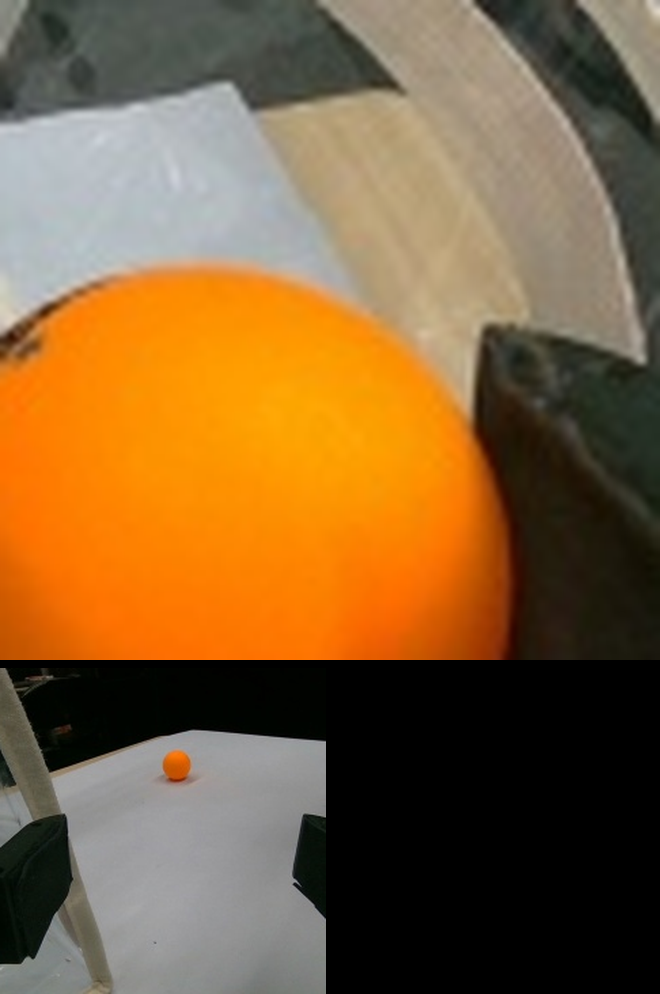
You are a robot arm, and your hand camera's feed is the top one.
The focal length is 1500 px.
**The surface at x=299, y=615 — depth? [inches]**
3.2 in.

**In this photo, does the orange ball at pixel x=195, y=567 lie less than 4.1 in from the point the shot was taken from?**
Yes.

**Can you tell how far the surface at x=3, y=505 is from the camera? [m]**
0.084 m.

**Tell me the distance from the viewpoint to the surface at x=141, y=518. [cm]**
8.2 cm.

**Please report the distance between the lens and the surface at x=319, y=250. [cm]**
50.1 cm.

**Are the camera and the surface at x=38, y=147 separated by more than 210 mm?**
Yes.

